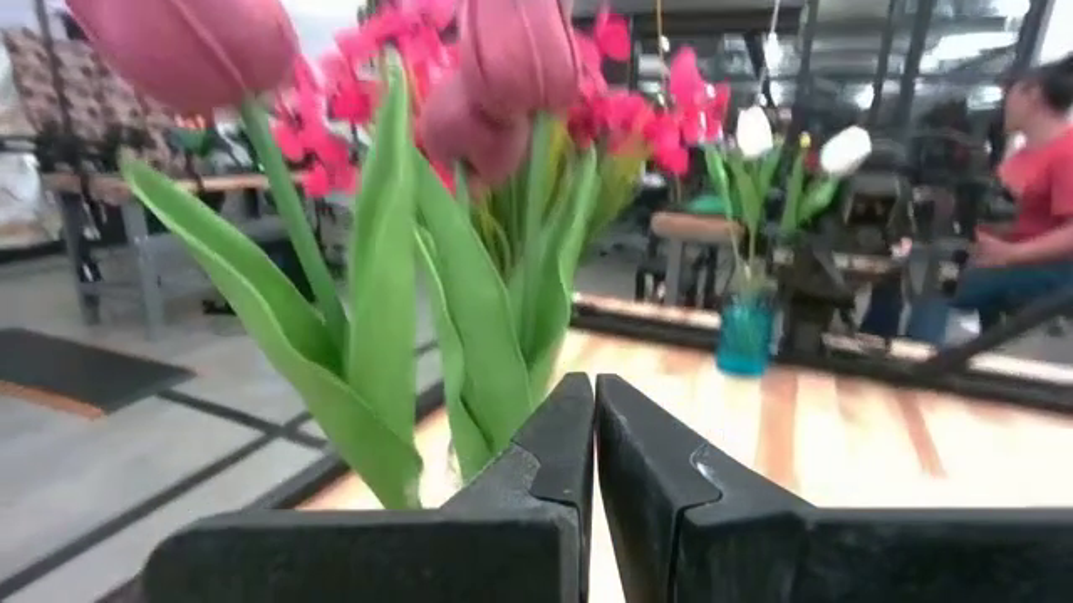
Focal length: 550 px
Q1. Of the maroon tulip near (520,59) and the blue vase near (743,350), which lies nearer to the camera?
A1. Looks like the maroon tulip.

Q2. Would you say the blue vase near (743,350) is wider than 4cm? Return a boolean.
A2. true

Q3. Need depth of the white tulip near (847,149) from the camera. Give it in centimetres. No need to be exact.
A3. It's roughly 57cm from the lens.

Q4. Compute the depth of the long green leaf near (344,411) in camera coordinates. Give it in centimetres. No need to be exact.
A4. About 14cm.

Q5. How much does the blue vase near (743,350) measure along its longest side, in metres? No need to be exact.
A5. Roughly 0.10m.

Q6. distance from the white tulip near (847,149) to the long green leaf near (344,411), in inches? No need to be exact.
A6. Somewhere around 24in.

